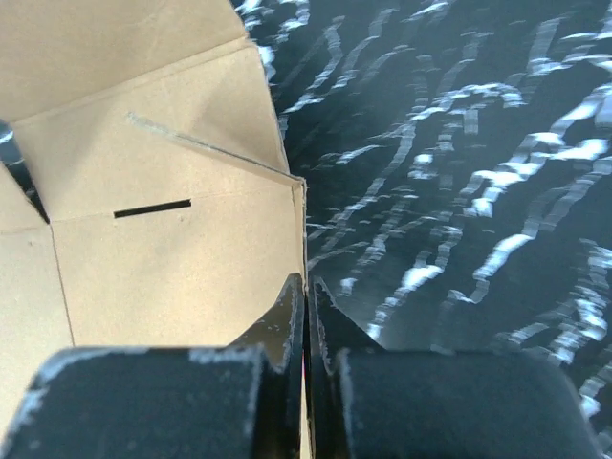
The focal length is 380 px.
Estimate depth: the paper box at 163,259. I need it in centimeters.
Close to 20.4 cm.
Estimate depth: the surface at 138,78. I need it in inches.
Around 6.9 in.
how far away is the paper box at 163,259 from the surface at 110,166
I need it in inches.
I'd say 2.2 in.
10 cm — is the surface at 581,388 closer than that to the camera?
No.
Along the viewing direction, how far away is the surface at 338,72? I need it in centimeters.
The surface at 338,72 sits about 25.7 cm away.
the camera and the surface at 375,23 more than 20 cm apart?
Yes.
